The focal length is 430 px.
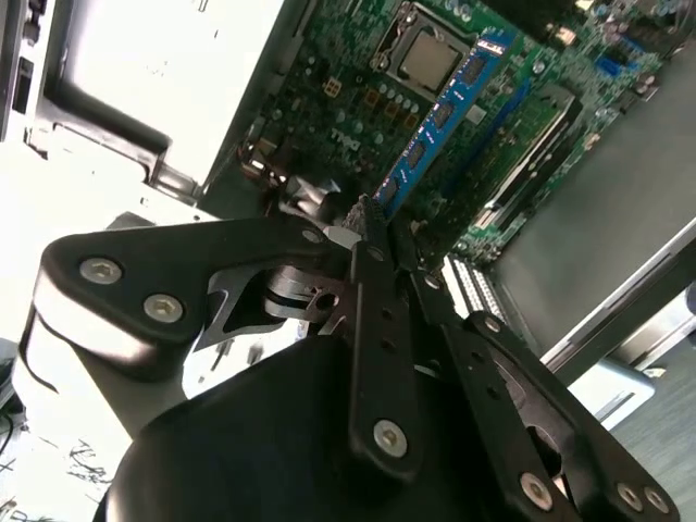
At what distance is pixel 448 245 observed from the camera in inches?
12.95

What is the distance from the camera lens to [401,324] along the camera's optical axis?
0.10 meters

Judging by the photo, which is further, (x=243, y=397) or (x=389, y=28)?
(x=389, y=28)

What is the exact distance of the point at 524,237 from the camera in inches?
15.35

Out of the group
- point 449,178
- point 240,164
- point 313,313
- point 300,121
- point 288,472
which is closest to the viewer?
point 288,472

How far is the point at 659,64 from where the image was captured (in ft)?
1.03

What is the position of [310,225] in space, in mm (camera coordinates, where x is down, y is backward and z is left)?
(-9, -124, 10)

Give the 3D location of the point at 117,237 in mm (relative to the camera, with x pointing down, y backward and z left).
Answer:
(-4, -84, 45)

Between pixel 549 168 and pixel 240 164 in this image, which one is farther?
pixel 549 168

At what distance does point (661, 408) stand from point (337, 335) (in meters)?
2.26

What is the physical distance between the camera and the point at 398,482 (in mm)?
62

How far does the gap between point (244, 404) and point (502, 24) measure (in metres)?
0.33

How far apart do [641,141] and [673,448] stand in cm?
228.0

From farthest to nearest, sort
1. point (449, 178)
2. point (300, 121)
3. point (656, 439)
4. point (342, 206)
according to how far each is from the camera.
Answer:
point (656, 439)
point (449, 178)
point (300, 121)
point (342, 206)

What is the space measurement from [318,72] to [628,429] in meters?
2.19

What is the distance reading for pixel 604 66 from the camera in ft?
1.04

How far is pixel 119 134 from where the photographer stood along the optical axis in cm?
20.5

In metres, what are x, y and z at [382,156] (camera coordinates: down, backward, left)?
(-0.085, -0.361, -0.030)

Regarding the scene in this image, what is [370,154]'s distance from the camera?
361 millimetres

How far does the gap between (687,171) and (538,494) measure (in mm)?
289

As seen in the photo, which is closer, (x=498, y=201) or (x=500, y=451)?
(x=500, y=451)

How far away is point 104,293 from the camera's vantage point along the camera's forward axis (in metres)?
0.07

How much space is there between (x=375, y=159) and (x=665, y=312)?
36.7 cm
